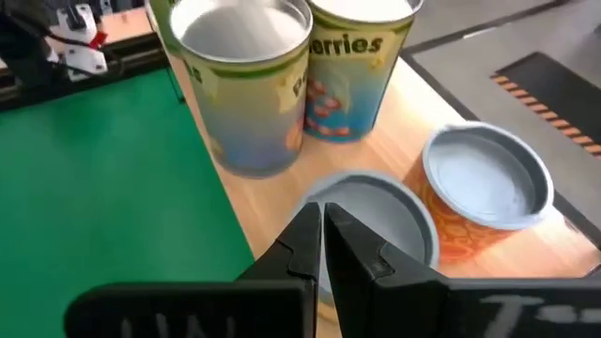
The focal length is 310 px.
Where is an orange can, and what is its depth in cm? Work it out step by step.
Pixel: (488, 188)
Opposite edges: (448, 125), (504, 237)
Span in pixels = sqrt((504 - 448)^2 + (237 - 125)^2) = 125 px
Physical span: about 6.3 cm
Distance from the camera = focal length * physical span / span in pixels = 310 * 6.3 / 125 = 15.6 cm
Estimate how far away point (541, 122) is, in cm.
154.5
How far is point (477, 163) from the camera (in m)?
0.164
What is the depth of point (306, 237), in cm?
7.8
